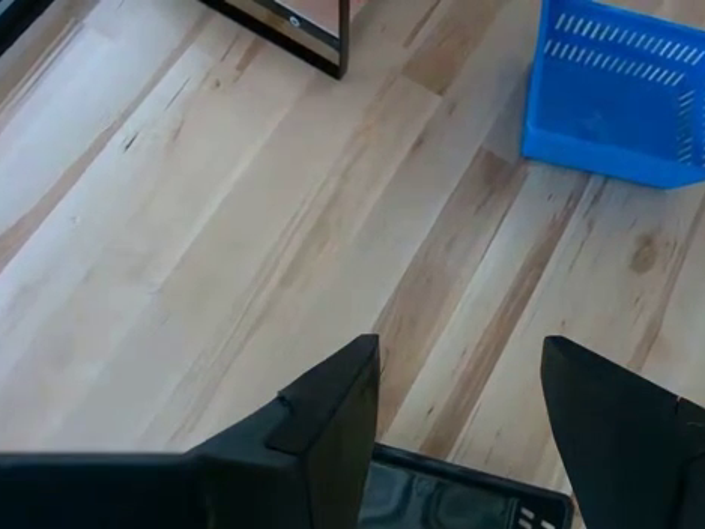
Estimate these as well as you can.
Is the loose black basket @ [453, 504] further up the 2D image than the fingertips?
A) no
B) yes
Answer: A
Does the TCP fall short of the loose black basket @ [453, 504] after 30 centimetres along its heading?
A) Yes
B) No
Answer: B
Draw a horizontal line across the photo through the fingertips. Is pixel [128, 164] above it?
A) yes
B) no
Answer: A
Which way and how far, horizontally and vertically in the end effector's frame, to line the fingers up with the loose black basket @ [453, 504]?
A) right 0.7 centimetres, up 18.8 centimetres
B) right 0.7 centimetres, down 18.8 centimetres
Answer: B
